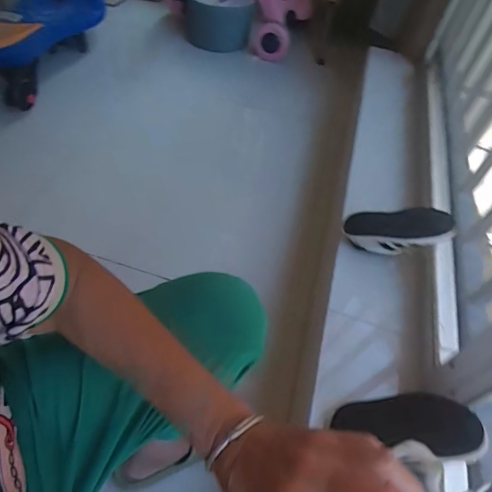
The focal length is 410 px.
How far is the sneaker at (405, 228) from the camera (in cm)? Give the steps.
Edge pixels: (345, 236), (454, 227)
Actual span across the view ≈ 21.2 cm
Apparent span = √((454 - 345)² + (236 - 227)²) = 109 px
Depth = focal length × actual span / apparent span = 410 × 21.2 / 109 = 79.7 cm
